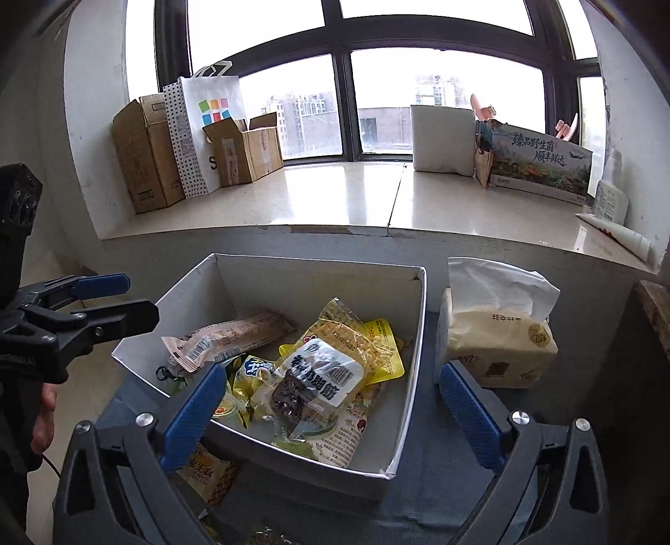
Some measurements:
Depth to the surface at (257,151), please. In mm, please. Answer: Roughly 679 millimetres
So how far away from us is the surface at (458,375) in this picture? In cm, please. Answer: Roughly 9.0 centimetres
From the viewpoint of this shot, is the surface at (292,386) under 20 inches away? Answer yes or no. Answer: Yes
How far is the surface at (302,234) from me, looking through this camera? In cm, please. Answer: Roughly 36.5 centimetres
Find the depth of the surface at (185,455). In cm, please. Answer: Roughly 6.2 centimetres
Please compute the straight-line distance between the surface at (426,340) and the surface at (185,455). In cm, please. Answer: Roughly 32.0 centimetres
